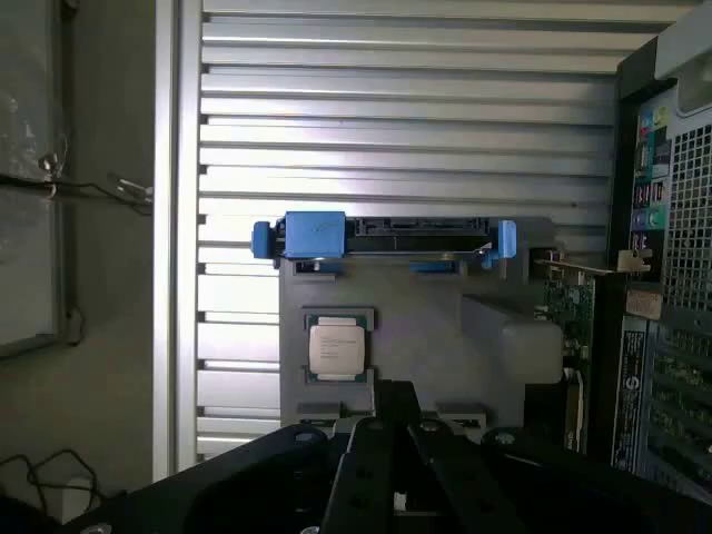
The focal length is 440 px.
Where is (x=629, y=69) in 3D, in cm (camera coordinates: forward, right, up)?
(31.5, 19.9, 14.7)

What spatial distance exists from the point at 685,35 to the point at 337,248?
0.25 metres

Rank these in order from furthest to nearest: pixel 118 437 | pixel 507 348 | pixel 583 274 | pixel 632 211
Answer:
pixel 118 437 → pixel 632 211 → pixel 583 274 → pixel 507 348

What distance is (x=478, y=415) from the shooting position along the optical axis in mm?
328

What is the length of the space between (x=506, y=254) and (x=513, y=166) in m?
0.19

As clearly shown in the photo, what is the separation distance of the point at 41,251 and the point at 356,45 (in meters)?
1.08

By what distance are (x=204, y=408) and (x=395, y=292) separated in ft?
0.61

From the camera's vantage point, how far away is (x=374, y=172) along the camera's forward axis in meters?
0.35

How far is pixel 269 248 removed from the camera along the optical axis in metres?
0.19

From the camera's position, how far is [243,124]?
0.35m

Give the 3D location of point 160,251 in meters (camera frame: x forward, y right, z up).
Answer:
(0.354, -0.158, 0.016)

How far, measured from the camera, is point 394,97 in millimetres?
348

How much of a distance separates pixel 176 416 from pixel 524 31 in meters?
0.42

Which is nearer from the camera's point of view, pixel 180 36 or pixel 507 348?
pixel 507 348

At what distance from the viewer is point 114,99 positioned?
112.2 cm

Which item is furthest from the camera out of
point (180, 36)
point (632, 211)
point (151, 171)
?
point (151, 171)

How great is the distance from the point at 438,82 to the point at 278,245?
226 millimetres

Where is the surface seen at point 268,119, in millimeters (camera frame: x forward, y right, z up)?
(351, -69, 123)

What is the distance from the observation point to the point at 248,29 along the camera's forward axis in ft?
1.14

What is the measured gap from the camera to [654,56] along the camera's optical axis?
11.28 inches

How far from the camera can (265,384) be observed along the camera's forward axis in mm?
359

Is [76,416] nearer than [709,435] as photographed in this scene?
No

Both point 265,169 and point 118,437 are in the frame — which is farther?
point 118,437
